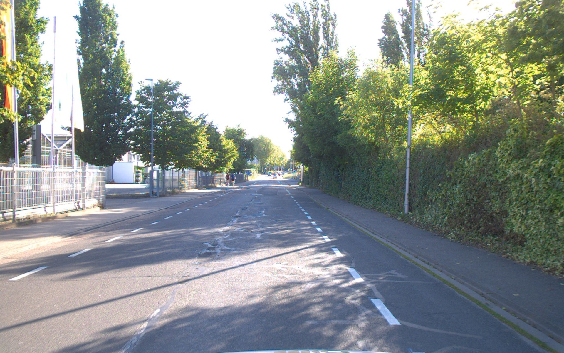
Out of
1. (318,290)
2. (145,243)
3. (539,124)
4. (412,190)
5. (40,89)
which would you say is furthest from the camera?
(40,89)

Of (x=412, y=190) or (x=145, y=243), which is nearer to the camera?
(x=145, y=243)

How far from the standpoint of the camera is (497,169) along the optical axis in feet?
31.5

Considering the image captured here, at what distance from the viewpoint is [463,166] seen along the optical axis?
442 inches

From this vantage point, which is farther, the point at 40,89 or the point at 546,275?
the point at 40,89

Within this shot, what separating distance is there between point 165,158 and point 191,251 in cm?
2668

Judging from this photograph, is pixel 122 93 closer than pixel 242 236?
No

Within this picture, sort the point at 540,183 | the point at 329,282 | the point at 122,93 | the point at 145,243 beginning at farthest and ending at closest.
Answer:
1. the point at 122,93
2. the point at 145,243
3. the point at 540,183
4. the point at 329,282

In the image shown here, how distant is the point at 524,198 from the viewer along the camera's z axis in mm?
8495

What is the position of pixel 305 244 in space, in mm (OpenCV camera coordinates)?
(419, 1482, 10371)

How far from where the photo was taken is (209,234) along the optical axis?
1205cm

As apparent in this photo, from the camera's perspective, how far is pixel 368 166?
24.4 m

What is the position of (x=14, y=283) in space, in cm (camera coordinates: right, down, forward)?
(-389, 149, 679)

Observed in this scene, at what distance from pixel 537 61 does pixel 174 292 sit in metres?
5.32

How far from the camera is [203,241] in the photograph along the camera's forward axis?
10.8 metres

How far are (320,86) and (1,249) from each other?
22.4m

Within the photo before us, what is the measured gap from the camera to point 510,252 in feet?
28.8

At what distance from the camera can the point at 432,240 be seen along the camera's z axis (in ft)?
36.2

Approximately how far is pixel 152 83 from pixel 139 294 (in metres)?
28.6

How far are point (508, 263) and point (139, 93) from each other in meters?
31.9

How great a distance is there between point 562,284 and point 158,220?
12.7 meters

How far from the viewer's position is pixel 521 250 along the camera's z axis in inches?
329

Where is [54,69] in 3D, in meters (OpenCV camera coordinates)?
(-8.47, -3.61, 17.31)
